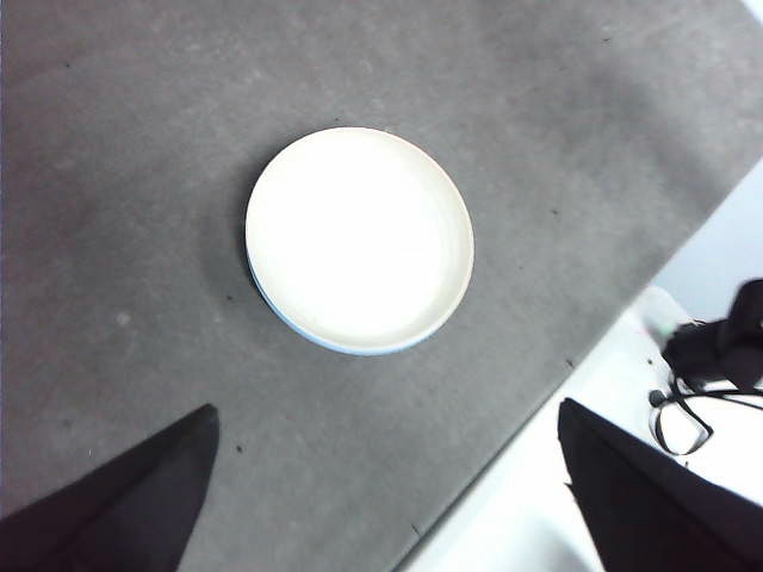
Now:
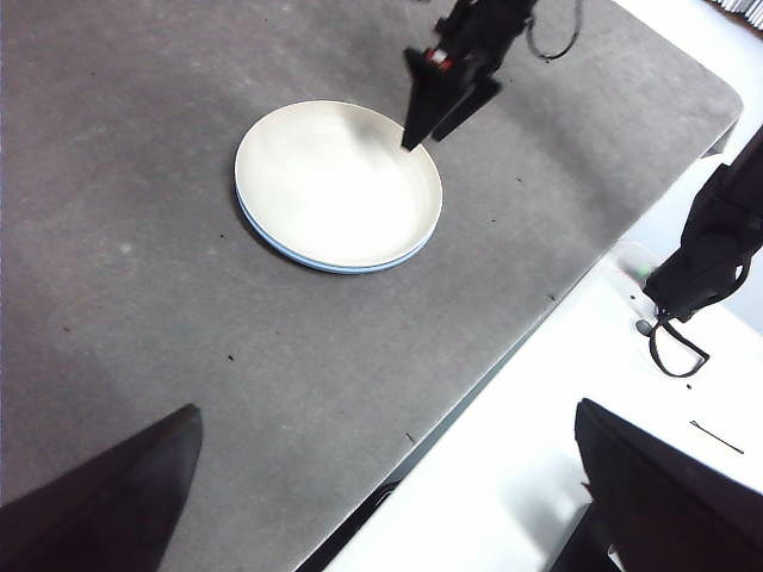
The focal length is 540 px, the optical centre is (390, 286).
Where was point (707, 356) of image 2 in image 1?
[711, 432]
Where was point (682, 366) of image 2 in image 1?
[684, 443]
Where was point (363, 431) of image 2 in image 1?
[369, 526]
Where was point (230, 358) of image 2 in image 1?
[239, 449]
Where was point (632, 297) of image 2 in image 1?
[650, 362]
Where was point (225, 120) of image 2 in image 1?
[231, 135]
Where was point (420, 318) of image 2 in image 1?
[434, 393]
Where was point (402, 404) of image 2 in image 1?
[409, 494]
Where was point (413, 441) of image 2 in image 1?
[417, 533]
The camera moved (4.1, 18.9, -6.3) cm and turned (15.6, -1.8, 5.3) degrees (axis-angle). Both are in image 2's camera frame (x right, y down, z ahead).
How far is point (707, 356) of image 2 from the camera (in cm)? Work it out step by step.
In image 1: (711, 432)
Lens distortion: small
With the camera's turn undone = (711, 432) rotated by (-15.6, 1.8, -5.3) degrees = (795, 575)
Shift in y = 575 - 356 = 219 px
Pixels from centre = 575 - 286 = 289 px
Depth = (focal length · move down - pixels from centre · move ahead) / shift = (540 · 18.9 - 289 · (-6.3)) / 219 = (10206 - (-1820.7)) / 219 = 12026.7 / 219 = 54.9 cm
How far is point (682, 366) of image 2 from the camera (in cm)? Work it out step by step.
In image 1: (684, 443)
Lens distortion: small
With the camera's turn undone = (684, 443) rotated by (-15.6, 1.8, -5.3) degrees = (767, 591)
Shift in y = 591 - 366 = 225 px
Pixels from centre = 591 - 286 = 305 px
Depth = (focal length · move down - pixels from centre · move ahead) / shift = (540 · 18.9 - 305 · (-6.3)) / 225 = (10206 - (-1921.5)) / 225 = 12127.5 / 225 = 53.9 cm
